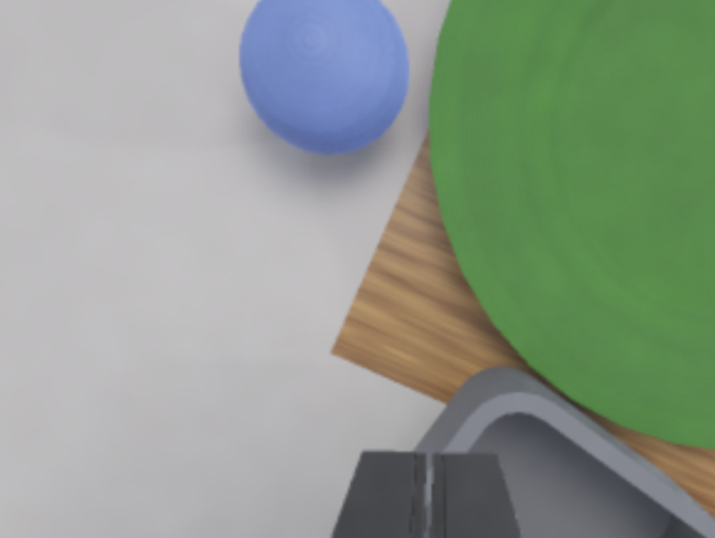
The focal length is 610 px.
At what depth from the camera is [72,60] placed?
0.845ft

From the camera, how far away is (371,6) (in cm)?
19.7

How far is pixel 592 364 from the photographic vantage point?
22.1 cm

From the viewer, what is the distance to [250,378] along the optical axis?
0.828 feet

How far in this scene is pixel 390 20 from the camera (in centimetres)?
20.2

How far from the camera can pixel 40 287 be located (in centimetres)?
26.1

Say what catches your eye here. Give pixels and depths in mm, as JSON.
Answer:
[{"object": "tray", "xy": [592, 529], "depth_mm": 234}, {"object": "ball", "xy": [324, 65], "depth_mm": 190}]

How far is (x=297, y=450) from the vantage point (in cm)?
25.1
